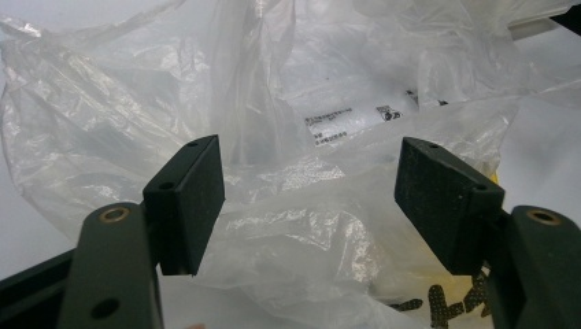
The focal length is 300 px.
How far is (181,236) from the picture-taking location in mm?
75

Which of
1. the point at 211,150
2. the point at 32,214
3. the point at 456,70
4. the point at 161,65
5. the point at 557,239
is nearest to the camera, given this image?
the point at 557,239

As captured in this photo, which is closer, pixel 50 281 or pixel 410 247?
pixel 50 281

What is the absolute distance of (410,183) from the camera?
101 millimetres

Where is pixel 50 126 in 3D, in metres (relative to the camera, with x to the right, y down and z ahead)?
(-0.147, -0.023, 0.180)

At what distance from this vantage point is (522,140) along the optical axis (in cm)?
27.0

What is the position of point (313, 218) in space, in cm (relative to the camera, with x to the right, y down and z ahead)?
(1.3, 3.1, 17.4)

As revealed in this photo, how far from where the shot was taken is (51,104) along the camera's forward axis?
18.8cm

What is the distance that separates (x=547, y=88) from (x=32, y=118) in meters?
0.490

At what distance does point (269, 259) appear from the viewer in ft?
0.500

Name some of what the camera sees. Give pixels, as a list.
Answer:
- bag (288, 158)

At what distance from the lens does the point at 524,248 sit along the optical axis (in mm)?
58

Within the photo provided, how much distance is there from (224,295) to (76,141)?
0.129 metres

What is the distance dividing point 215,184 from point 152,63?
0.567 feet

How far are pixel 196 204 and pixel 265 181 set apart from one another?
107mm

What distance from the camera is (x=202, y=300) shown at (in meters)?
0.139

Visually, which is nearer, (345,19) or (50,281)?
(50,281)

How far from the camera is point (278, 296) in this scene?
145 millimetres
